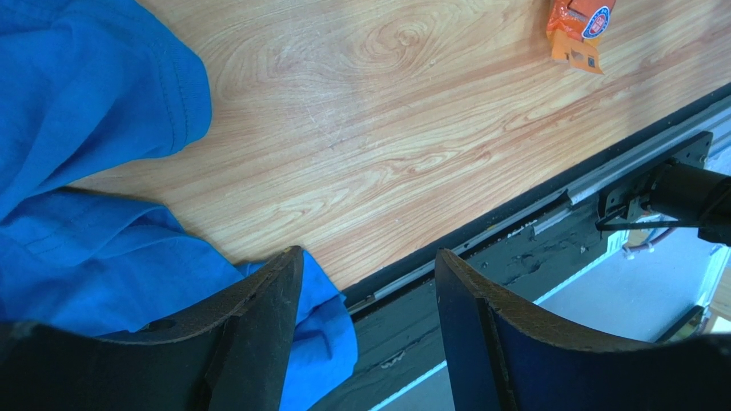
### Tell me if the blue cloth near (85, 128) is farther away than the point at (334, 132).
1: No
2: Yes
1

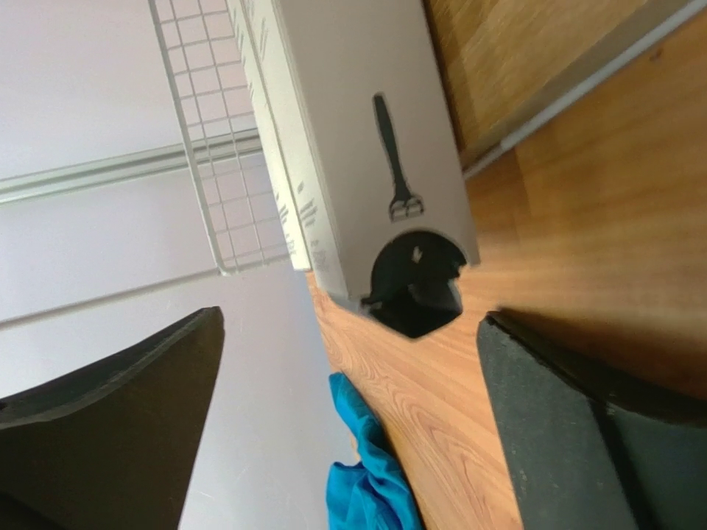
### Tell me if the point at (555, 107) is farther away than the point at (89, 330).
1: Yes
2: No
2

